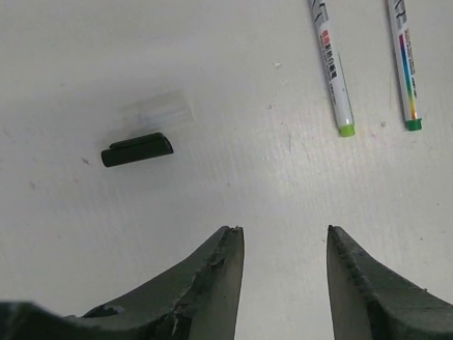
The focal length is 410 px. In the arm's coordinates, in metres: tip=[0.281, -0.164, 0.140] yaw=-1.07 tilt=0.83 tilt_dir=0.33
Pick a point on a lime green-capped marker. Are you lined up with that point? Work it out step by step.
Lime green-capped marker: at (328, 48)
Going straight down, the gripper lands at: (253, 202)
Gap right in the picture: about 0.046 m
Gap up in the picture: about 0.099 m
Picture right, in the arm's axes = (cos(yaw), sin(yaw)) = (cos(-1.07), sin(-1.07)) = (0.480, -0.877)
Picture up, in the arm's axes = (-sin(yaw), cos(yaw)) = (0.877, 0.480)
Move = gap right * picture right + gap up * picture up = 0.046 * (0.480, -0.877) + 0.099 * (0.877, 0.480) = (0.109, 0.007) m
Target = tip + move = (0.281, -0.164) + (0.109, 0.007) = (0.390, -0.157) m
Length of the move = sqrt(0.109^2 + 0.007^2) = 0.109 m
Lined up (within 0.02 m)? 0.109 >= 0.02, so no
